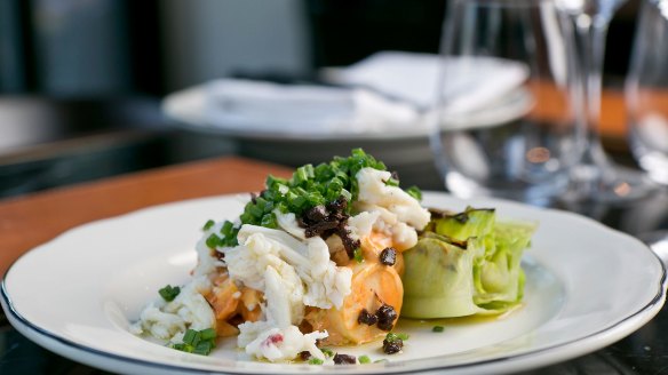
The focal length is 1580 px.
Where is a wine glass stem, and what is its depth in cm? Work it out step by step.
Position in the image: (593, 84)
Edge pixels: (590, 17), (601, 172)
Size in pixels = sqrt((601 - 590)**2 + (172 - 17)**2) = 155 px
Real size ~ 8.8 cm
Depth = focal length * real size / size in pixels = 1580 * 8.8 / 155 = 89.7 cm
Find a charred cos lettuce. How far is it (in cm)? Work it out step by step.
Position in the image: (466, 265)
Edge pixels: (404, 296), (535, 226)
Size in pixels = sqrt((535 - 404)**2 + (296 - 226)**2) = 149 px
Real size ~ 6.3 cm
Depth = focal length * real size / size in pixels = 1580 * 6.3 / 149 = 66.8 cm
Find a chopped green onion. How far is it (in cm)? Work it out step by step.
Position in the image: (303, 192)
Edge pixels: (212, 238), (376, 160)
Size in pixels = sqrt((376 - 212)**2 + (238 - 160)**2) = 182 px
Real size ~ 7.5 cm
Depth = focal length * real size / size in pixels = 1580 * 7.5 / 182 = 65.1 cm
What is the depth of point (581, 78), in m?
0.90
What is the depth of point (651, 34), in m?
0.90
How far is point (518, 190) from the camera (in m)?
0.87
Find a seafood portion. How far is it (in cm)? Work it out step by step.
Position in the image: (300, 264)
Edge pixels: (137, 333), (419, 202)
Size in pixels = sqrt((419 - 137)**2 + (333 - 202)**2) = 311 px
Real size ~ 12.5 cm
Depth = focal length * real size / size in pixels = 1580 * 12.5 / 311 = 63.5 cm
